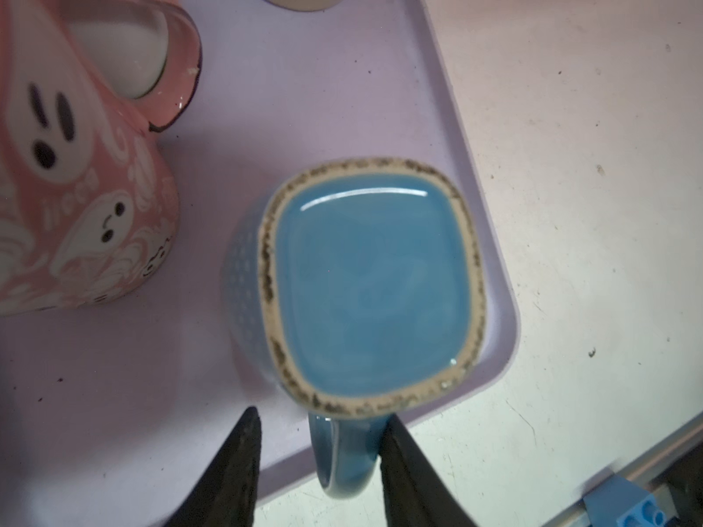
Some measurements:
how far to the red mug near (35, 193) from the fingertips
9.1 centimetres
